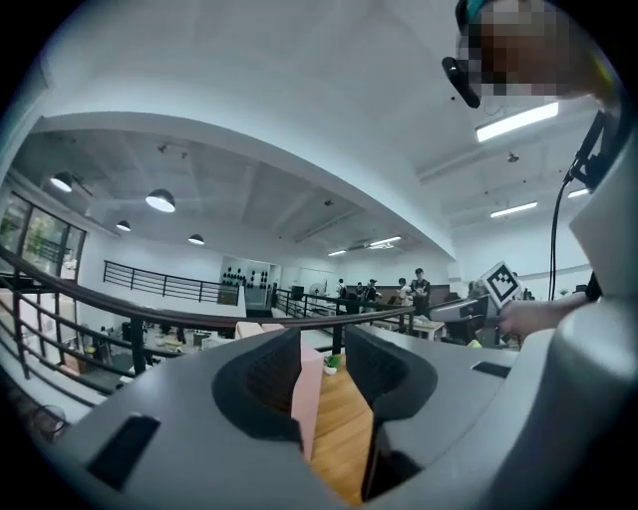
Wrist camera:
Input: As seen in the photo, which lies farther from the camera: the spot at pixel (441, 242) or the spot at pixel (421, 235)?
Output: That would be the spot at pixel (441, 242).
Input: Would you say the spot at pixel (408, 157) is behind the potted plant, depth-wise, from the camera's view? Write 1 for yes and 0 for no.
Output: 1
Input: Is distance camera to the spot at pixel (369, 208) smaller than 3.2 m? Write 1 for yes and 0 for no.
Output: 1
